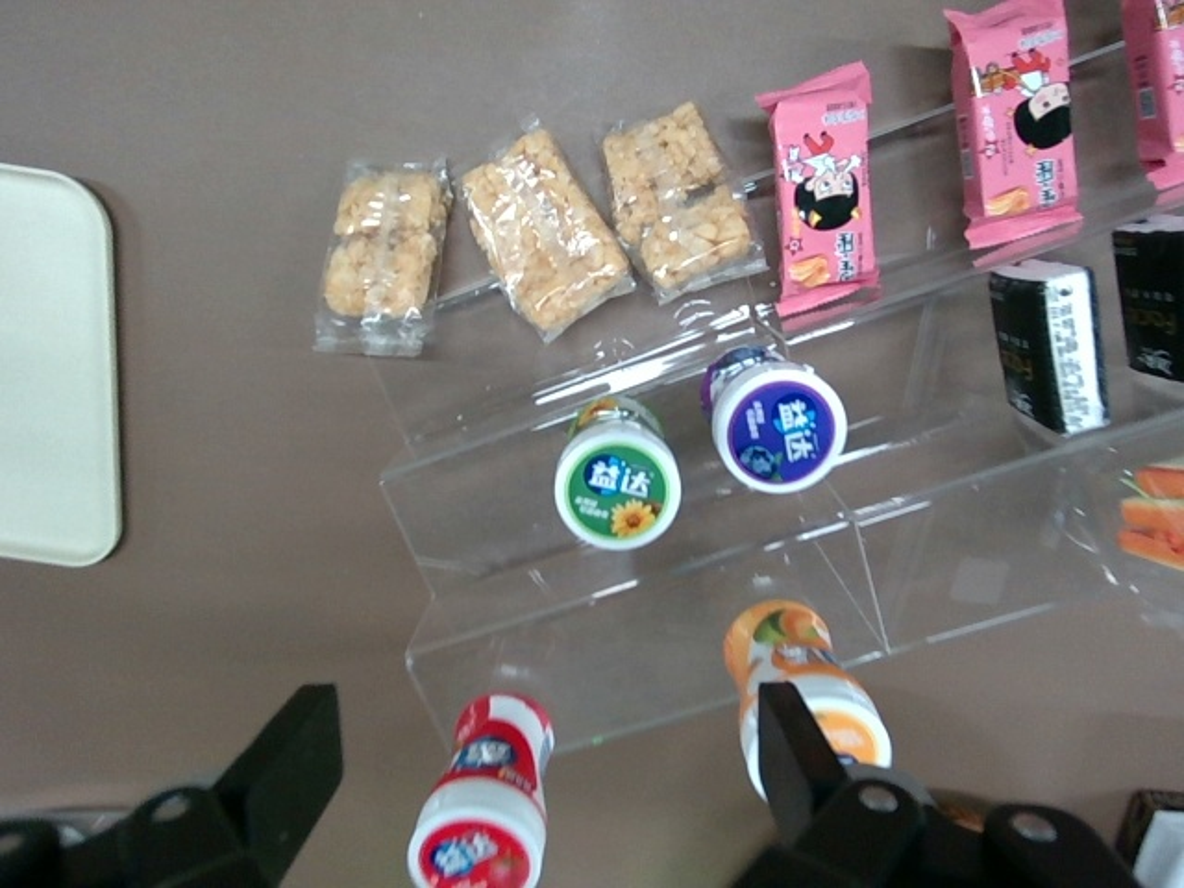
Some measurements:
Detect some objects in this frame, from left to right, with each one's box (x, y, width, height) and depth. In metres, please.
white tray: [0, 165, 122, 401], 0.490 m
red and white bottle: [407, 694, 148, 194], 0.281 m
white jar with green lid: [555, 396, 126, 153], 0.307 m
white jar with purple lid: [701, 346, 146, 148], 0.298 m
orange and white bottle: [723, 601, 169, 196], 0.315 m
pink snack package: [757, 63, 122, 253], 0.364 m
pink snack package: [945, 0, 135, 248], 0.352 m

